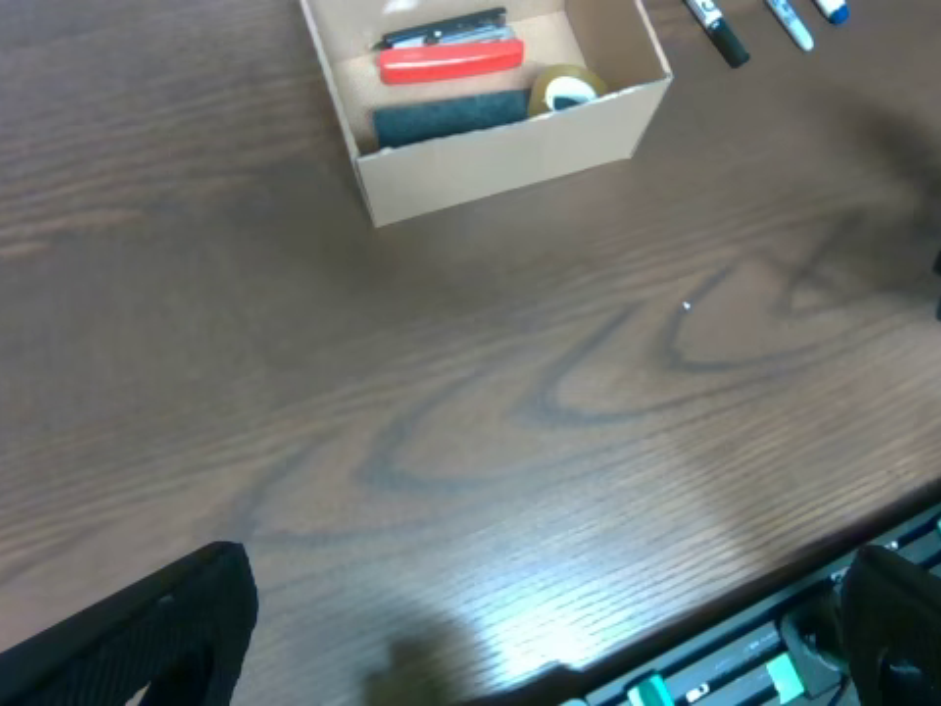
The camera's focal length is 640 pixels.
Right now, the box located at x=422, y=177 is 325 mm from the gripper tips.
